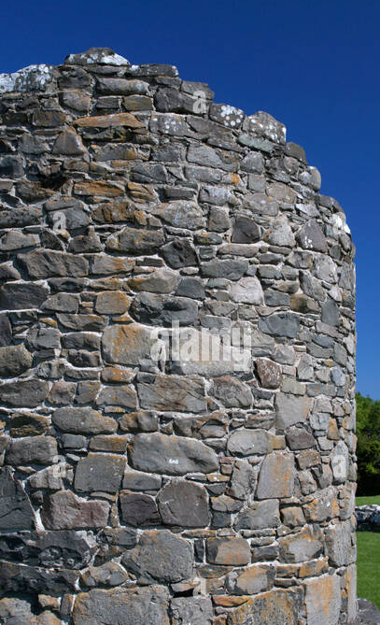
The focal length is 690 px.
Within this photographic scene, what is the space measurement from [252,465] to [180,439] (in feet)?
2.12

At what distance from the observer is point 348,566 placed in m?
6.14

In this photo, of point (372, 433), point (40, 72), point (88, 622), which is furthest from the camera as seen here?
point (372, 433)

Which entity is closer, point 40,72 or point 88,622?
point 88,622

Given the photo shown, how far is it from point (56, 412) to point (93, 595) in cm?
135

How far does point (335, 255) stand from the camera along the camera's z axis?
255 inches

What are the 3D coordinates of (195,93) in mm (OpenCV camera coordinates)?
(48, -1716, 5695)

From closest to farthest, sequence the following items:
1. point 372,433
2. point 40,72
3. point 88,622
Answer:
point 88,622 < point 40,72 < point 372,433

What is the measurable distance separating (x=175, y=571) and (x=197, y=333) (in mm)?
1801

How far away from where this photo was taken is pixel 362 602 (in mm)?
6902

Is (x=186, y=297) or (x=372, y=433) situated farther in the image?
(x=372, y=433)

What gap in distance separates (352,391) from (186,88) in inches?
126

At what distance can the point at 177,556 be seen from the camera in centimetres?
492

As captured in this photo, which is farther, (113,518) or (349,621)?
(349,621)

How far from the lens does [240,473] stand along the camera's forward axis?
523 cm

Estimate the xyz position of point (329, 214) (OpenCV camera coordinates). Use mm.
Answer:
(1286, -890, 6471)

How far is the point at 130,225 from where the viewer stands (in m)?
5.35

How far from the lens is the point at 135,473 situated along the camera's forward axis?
4987 mm

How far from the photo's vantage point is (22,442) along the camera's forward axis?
5017 mm

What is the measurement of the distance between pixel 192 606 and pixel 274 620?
73cm

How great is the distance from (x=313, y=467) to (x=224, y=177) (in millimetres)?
2529

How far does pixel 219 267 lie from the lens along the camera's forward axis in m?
5.49

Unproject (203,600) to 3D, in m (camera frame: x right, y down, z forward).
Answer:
(0.10, 2.13, 4.91)
